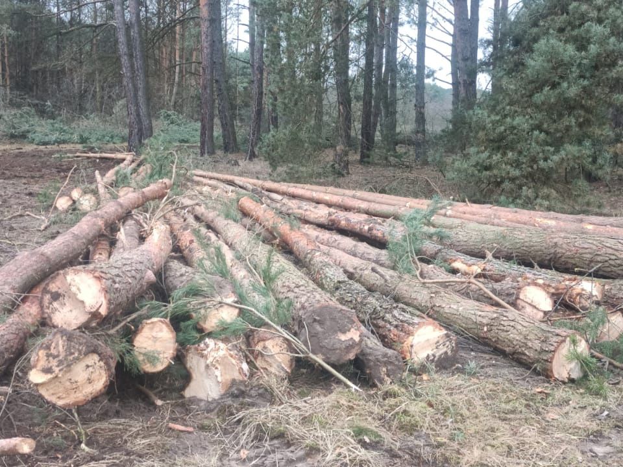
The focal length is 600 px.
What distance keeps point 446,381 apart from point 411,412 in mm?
490

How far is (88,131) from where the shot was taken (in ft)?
66.6

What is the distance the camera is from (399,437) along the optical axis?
3.12 metres

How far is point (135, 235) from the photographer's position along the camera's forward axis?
20.4 ft

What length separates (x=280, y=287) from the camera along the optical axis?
173 inches

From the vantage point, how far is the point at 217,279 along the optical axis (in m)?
4.27

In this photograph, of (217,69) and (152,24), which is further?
(152,24)

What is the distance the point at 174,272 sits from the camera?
484 centimetres

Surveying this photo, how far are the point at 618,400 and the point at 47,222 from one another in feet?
21.5

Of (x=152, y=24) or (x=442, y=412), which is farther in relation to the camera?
(x=152, y=24)

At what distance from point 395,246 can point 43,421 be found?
312 cm

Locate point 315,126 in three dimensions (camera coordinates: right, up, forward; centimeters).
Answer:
(7, 215, 1210)

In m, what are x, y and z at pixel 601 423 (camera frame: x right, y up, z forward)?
(1.58, -1.04, 3.31)

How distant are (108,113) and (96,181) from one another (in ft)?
56.2

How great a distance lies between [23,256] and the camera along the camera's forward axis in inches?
172

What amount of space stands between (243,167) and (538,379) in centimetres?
1107

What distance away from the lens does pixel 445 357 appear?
3924mm

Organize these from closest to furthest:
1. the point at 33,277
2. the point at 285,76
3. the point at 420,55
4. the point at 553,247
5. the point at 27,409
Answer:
the point at 27,409, the point at 33,277, the point at 553,247, the point at 285,76, the point at 420,55

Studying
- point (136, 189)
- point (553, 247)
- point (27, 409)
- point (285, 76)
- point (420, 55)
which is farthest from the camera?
point (420, 55)

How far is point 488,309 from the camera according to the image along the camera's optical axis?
4.20 metres

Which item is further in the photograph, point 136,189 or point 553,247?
point 136,189

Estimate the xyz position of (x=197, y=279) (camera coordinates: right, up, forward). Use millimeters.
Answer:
(-804, -322, 4213)

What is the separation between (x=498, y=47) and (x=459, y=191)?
4.88 meters
